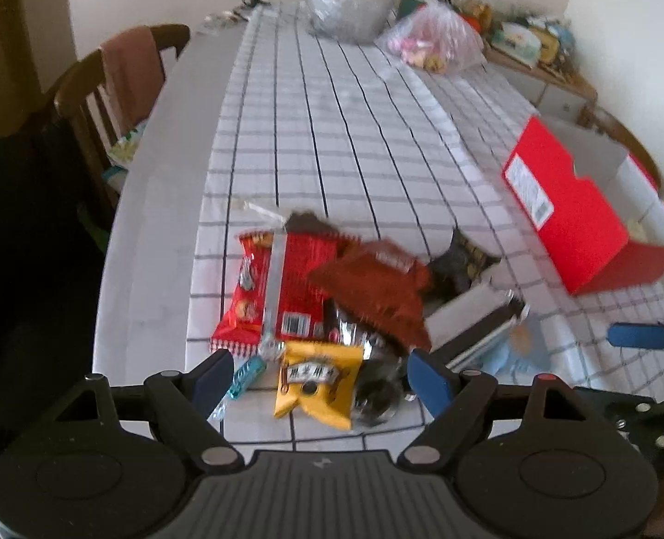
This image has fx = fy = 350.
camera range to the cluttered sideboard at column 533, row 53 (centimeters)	82.6
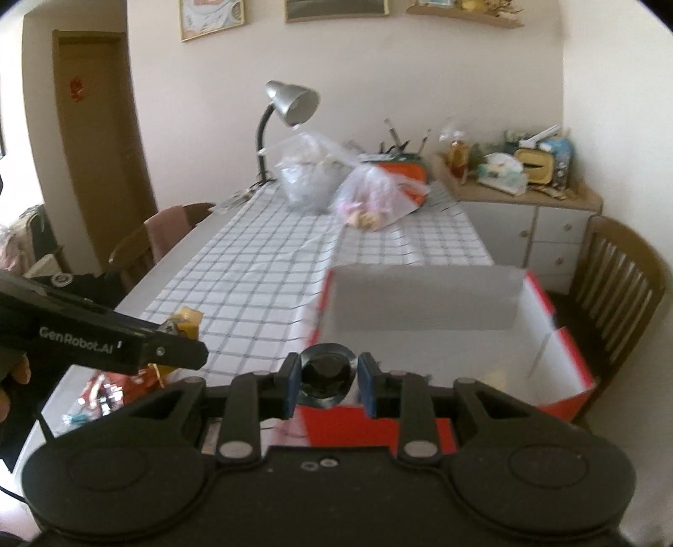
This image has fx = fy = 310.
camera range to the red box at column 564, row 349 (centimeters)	25.8
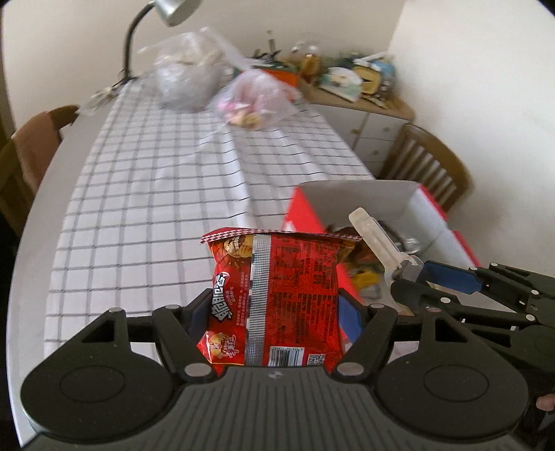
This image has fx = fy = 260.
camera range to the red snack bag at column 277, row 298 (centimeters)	13.0
